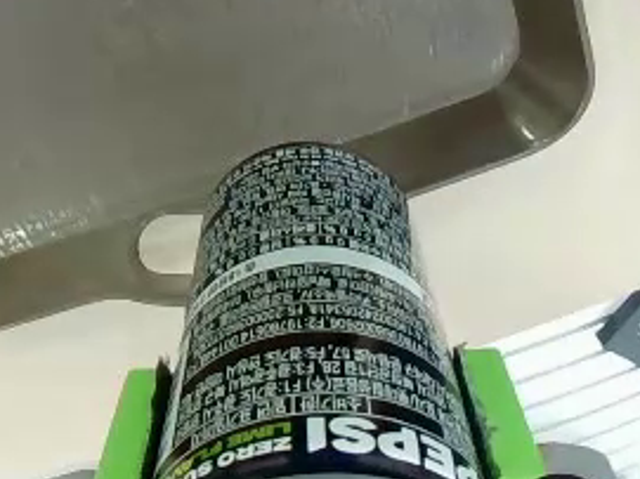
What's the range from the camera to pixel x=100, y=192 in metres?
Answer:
0.328
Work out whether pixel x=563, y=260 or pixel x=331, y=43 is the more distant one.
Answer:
pixel x=563, y=260
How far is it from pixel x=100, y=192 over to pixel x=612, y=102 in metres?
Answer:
0.211
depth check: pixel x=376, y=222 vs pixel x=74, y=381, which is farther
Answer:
pixel x=74, y=381
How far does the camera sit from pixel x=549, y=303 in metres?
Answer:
0.390
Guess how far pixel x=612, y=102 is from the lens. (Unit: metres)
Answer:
0.335
